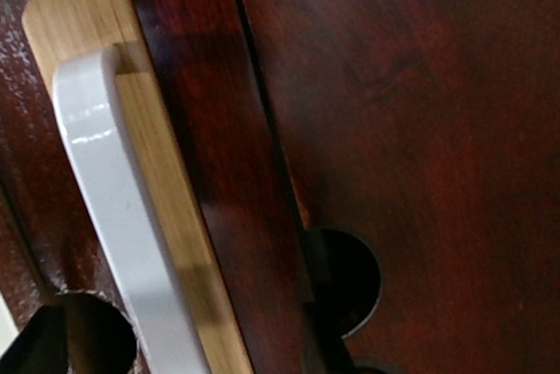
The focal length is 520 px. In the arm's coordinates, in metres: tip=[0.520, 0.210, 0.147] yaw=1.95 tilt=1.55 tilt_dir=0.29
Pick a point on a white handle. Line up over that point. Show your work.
White handle: at (97, 138)
Where the gripper would land: (222, 283)
Gap right in the image ~ -0.055 m
Gap up in the image ~ 0.045 m
Image right, in the arm's axes = (cos(yaw), sin(yaw)) = (cos(1.95), sin(1.95)) = (-0.370, 0.929)
Image up, in the arm's axes = (-sin(yaw), cos(yaw)) = (-0.929, -0.370)
Move = gap right * image right + gap up * image up = -0.055 * (-0.370, 0.929) + 0.045 * (-0.929, -0.370) = (-0.021, -0.068) m
Goal = tip + move = (0.520, 0.210) + (-0.021, -0.068) = (0.499, 0.142) m
Distance to move = sqrt((-0.021)**2 + (-0.068)**2) = 0.071 m
Lined up before the move (within 0.02 m)? 0.071 >= 0.02, so no
